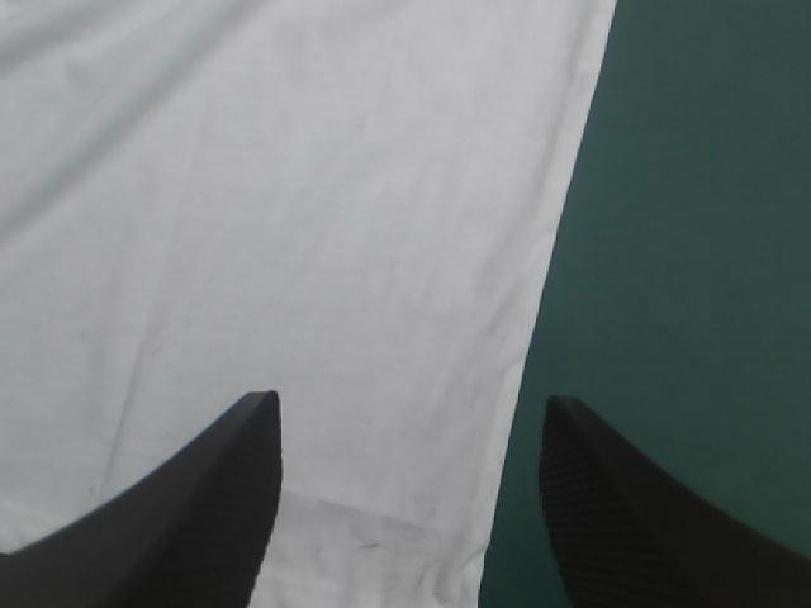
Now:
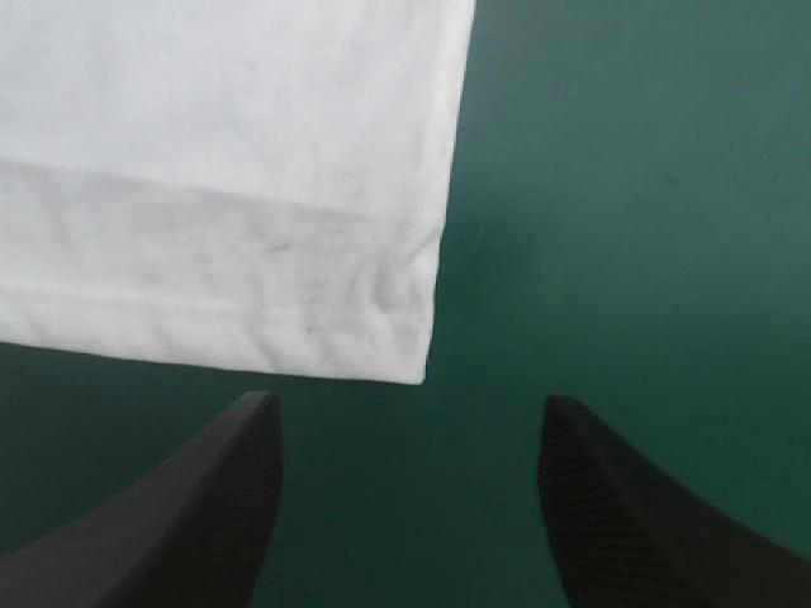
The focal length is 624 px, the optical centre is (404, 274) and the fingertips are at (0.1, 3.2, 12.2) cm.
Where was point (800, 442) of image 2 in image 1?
out of view
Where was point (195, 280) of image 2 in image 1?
[309, 564]
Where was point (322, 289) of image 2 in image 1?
[397, 581]
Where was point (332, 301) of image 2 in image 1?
[403, 591]
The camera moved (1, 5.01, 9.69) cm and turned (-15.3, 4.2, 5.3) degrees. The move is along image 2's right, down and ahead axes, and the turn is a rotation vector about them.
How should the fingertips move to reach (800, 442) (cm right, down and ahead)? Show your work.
In image 1: out of view, so can't triangulate
Depth by eye ~ 20.7 cm
Right of the camera ~ 13.0 cm
Down from the camera ~ 5.5 cm
From the fingertips = (right, down, depth) - fingertips = (13.0, 5.5, 20.7) - (0.1, 3.2, 12.2) = (12.9, 2.3, 8.5) cm
Between the fingers? no
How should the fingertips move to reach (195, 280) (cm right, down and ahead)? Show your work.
In image 1: (309, 564)
Lens distortion: small
With the camera's turn undone = (309, 564) rotated by (15.3, -4.2, -5.3) degrees = (289, 391)
Disparity in y = 391 - 280 = 111 px
Pixels from centre = 391 - 274 = 117 px
Depth = (focal length * move down - pixels from centre * move ahead) / disparity = (624 * 5.01 - 117 * 9.69) / 111 = (3126.24 - 1133.73) / 111 = 1992.51 / 111 = 18.0 cm
Right of the camera = (x - centre x) * depth / focal length = (195 - 404) * 18.0 / 624 = -6.0 cm
Down from the camera = (y - centre y) * depth / focal length = (280 - 274) * 18.0 / 624 = 0.2 cm
From the fingertips = (right, down, depth) - fingertips = (-6.0, 0.2, 18.0) - (0.1, 3.2, 12.2) = (-6.1, -3.0, 5.8) cm
Between the fingers? no
